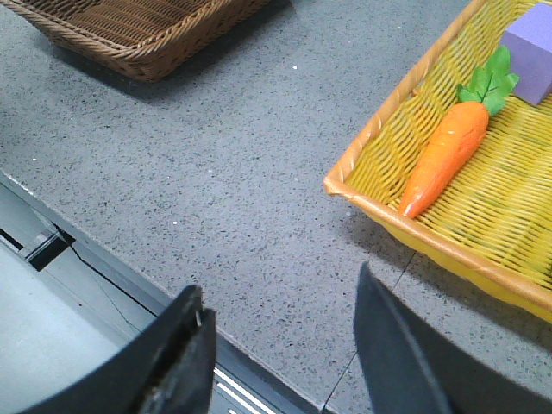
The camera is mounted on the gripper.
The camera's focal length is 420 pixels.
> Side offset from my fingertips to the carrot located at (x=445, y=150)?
That's 13.7 centimetres right.
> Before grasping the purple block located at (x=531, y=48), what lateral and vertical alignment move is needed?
22.8 centimetres right and 6.1 centimetres up in the end effector's frame.
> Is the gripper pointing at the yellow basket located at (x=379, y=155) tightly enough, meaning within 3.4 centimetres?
Nope.
